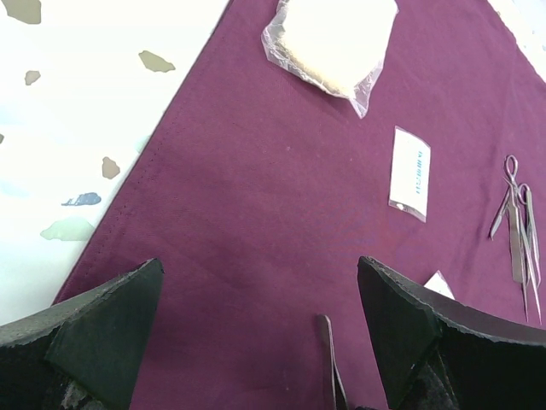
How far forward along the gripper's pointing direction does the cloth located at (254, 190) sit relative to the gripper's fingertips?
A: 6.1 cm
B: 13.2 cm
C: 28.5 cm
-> A
